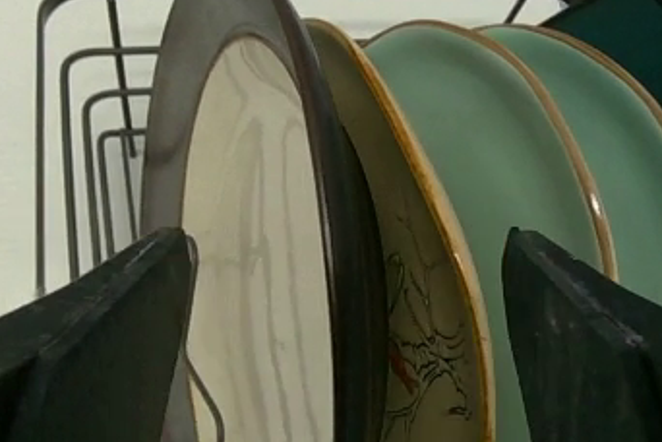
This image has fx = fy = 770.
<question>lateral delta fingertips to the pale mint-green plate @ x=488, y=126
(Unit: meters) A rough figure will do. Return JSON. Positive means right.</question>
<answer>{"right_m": 0.05}</answer>
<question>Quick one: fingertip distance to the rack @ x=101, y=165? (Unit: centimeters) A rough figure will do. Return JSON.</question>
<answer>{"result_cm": 25}</answer>
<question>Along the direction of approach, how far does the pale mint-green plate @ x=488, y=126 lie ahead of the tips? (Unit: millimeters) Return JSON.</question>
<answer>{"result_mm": 79}</answer>
